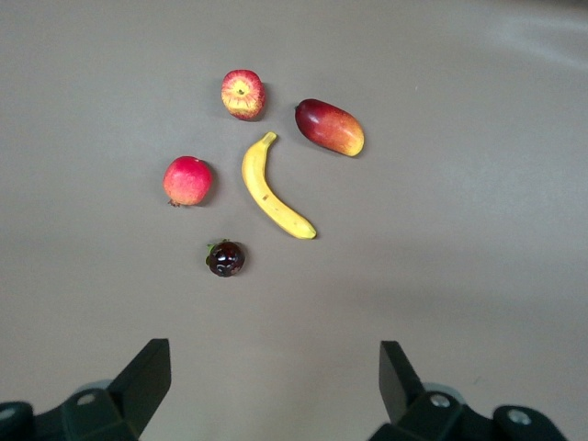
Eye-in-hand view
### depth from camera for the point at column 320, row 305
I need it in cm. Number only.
63.8

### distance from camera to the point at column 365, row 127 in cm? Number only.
60.2

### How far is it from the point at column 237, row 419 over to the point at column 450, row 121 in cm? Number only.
65.9

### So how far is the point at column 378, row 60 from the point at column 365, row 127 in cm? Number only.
11.1

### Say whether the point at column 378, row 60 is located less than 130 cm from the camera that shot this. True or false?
True.

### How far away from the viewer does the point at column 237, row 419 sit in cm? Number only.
66.7

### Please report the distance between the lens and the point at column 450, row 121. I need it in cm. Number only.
59.5

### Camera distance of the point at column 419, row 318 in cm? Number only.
63.2

